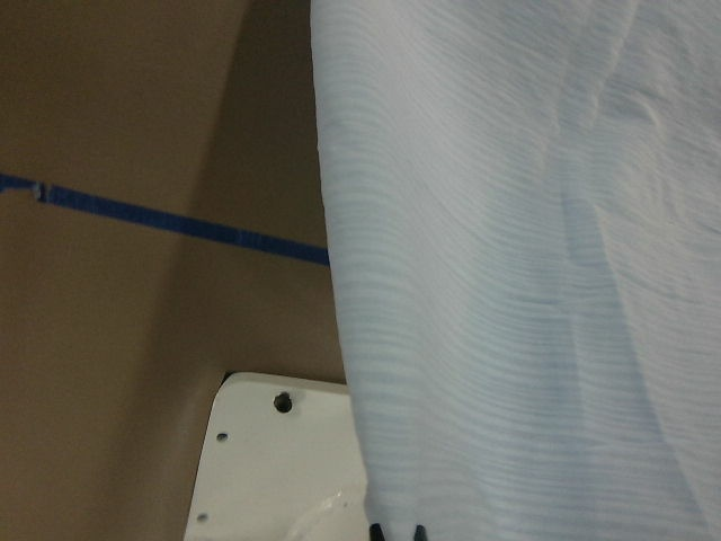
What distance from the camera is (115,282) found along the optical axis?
0.286 meters

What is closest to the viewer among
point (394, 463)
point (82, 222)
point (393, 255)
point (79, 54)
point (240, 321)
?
point (394, 463)

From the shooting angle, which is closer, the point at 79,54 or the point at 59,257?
the point at 79,54

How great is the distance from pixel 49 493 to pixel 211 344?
13.2 centimetres

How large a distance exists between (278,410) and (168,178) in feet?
0.491

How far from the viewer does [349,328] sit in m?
0.162

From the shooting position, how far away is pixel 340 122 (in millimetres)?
194

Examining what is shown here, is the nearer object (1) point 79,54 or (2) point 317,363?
(1) point 79,54

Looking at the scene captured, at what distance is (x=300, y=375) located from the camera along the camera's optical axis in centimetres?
32.0

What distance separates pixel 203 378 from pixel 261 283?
6.7 cm

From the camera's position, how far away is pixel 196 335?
0.990 ft

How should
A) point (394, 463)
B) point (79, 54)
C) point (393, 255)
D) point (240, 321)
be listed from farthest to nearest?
1. point (240, 321)
2. point (79, 54)
3. point (393, 255)
4. point (394, 463)

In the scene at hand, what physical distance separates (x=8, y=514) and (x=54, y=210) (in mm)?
185

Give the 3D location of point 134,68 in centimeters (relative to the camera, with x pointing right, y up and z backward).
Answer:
(-11.2, 10.2, -26.0)

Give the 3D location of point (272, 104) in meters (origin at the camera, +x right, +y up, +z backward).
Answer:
(-0.047, 0.090, -0.278)

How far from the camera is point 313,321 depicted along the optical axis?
31.4 cm

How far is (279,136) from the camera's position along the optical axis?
283 mm

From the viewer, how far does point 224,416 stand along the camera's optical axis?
312mm

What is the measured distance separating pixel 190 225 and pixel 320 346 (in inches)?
4.05

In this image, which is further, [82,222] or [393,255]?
[82,222]

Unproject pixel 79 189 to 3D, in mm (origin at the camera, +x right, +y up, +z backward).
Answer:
(-145, 43, -270)

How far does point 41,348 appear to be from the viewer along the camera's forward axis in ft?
0.939
